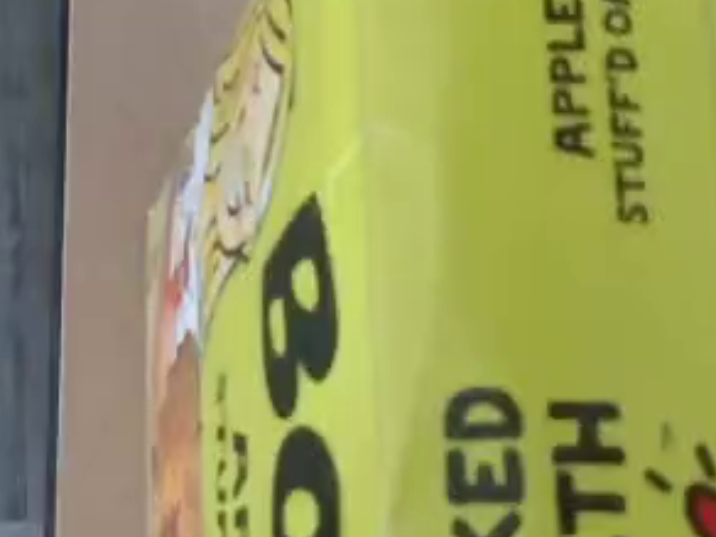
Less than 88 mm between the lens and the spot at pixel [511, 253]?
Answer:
no
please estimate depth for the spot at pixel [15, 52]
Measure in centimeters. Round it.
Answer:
105 cm
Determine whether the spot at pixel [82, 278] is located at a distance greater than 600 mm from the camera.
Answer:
no
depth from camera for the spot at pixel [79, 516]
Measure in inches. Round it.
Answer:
11 in
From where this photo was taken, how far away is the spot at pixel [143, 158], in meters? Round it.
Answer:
0.29 m
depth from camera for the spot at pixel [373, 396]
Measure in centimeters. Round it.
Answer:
13 cm
